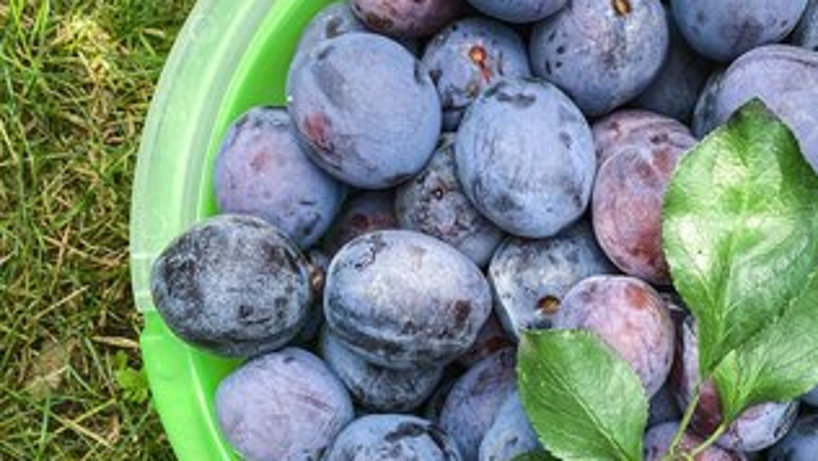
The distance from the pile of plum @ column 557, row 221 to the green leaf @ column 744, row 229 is 3 inches.
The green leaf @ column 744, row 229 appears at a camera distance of 24 inches.
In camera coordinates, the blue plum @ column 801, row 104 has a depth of 26 inches.
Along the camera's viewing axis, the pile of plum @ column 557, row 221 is 27 inches out.
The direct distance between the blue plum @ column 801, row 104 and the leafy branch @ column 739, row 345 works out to 3 inches.
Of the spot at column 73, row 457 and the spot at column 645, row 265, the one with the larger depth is the spot at column 73, row 457.
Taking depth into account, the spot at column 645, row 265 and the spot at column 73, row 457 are 12 inches apart.
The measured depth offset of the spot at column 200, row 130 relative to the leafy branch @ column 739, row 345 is 6 inches.
